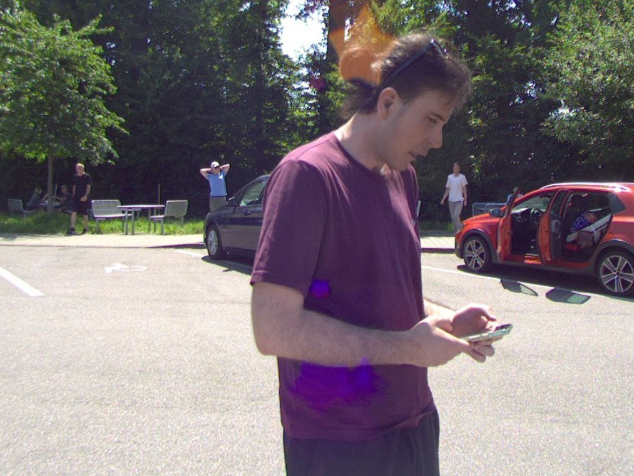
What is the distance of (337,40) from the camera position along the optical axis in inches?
56.6

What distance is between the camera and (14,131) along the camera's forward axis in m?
17.7

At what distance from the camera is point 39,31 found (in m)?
17.2

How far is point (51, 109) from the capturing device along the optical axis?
1775 centimetres

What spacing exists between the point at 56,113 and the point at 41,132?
0.91 m

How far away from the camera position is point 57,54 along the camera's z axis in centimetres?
1733

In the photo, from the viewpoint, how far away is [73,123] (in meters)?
17.9

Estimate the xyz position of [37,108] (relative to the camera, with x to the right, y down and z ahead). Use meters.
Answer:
(-8.15, -3.65, 17.81)

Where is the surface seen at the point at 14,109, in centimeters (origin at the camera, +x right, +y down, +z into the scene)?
(-861, -354, 1739)

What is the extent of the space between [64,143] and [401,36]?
1782 centimetres

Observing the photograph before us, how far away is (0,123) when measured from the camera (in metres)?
16.9

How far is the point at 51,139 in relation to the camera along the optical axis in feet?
58.5

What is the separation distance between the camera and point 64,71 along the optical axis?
1804 cm

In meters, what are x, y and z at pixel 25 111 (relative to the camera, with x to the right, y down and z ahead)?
(-7.91, -3.32, 16.60)
